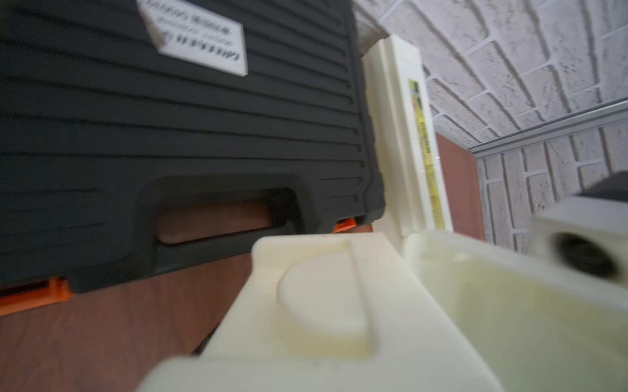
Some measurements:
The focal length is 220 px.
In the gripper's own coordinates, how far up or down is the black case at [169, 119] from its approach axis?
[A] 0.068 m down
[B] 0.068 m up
B
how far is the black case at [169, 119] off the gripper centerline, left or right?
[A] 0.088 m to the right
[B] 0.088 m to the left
B
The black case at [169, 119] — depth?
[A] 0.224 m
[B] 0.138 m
B
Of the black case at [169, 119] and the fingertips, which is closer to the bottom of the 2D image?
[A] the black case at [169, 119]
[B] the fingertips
B
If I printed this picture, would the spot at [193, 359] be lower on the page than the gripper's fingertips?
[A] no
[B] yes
B
